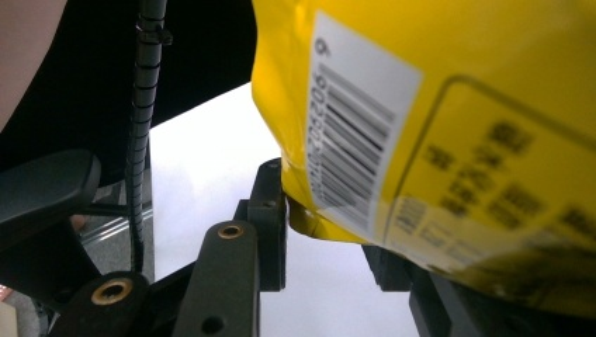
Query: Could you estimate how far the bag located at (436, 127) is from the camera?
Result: 4.2 cm.
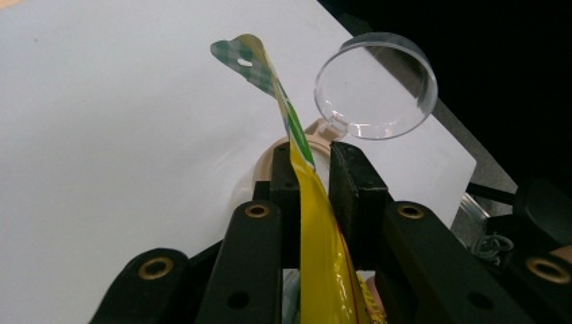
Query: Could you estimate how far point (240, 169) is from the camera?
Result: 29.9 cm.
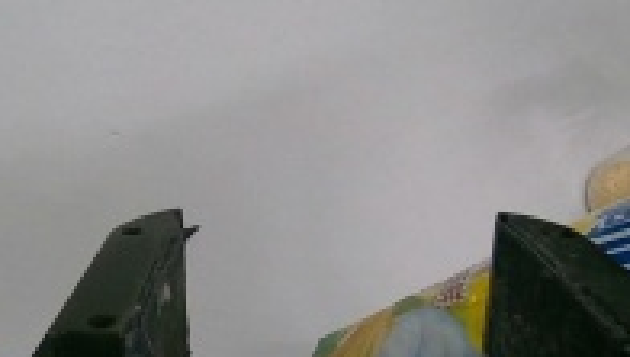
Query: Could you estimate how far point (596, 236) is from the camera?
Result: 14.5 cm.
